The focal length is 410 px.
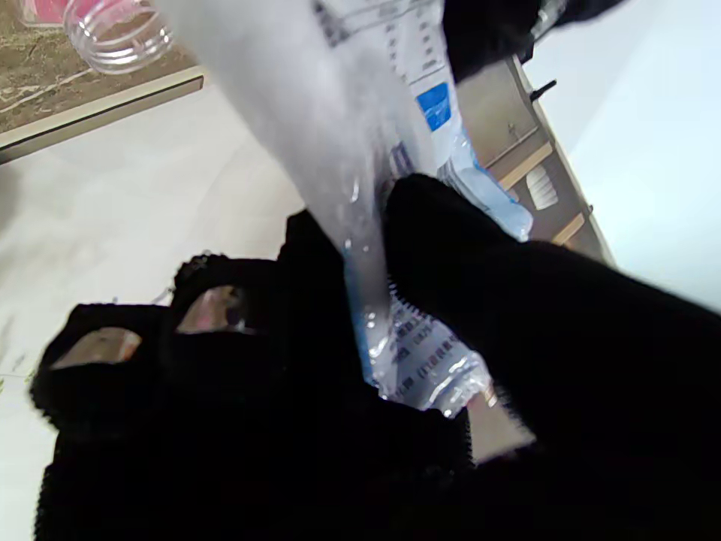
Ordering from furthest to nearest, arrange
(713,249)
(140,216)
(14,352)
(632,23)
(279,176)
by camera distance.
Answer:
(713,249), (632,23), (279,176), (140,216), (14,352)

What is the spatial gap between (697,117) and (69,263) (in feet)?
3.904

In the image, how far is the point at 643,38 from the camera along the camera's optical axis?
873 mm

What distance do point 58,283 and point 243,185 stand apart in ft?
0.944

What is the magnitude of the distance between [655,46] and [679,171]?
0.283 m

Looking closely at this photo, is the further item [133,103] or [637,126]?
[637,126]

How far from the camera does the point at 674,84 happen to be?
2.917 feet

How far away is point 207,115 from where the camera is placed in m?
0.618

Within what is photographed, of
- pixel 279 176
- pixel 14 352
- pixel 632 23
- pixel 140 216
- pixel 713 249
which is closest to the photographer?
pixel 14 352

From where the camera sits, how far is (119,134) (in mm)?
550

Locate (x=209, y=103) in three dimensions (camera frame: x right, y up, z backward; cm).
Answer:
(-23.7, 26.1, -62.2)

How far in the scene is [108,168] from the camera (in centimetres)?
53.8

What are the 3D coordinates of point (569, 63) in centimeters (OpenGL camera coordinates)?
(47.3, 47.0, -96.5)

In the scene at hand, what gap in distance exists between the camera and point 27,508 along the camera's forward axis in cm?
45.8

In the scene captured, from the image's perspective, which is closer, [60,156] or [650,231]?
[60,156]

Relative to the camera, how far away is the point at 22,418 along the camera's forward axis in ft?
1.508

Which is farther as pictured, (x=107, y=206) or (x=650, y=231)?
(x=650, y=231)

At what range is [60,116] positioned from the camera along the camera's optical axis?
45.0 cm

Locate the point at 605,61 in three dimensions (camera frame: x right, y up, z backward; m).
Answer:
(0.531, 0.453, -0.929)

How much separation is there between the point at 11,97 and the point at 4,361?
0.307 meters

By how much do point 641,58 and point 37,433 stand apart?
4.076 ft

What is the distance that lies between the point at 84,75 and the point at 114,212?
191 millimetres

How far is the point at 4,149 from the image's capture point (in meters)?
0.441
